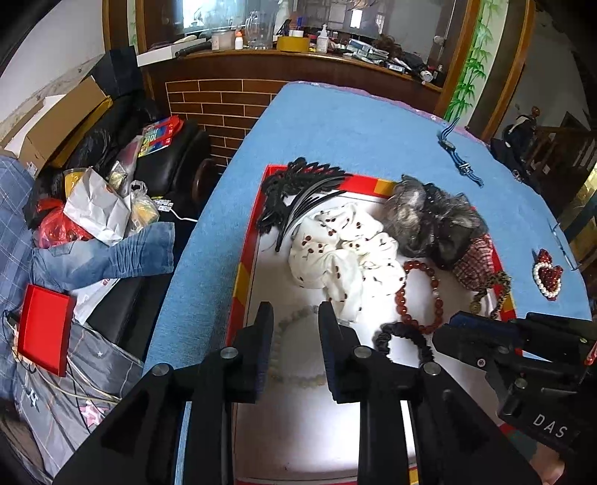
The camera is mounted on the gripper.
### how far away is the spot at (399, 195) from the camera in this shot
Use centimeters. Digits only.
18.3

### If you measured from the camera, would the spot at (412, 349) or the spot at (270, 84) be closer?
spot at (412, 349)

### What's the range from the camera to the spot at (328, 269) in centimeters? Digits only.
14.7

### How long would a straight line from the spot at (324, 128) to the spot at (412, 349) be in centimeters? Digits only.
34.1

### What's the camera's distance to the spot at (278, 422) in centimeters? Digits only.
11.7

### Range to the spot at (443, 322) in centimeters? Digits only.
16.2

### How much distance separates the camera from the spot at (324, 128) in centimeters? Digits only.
34.1

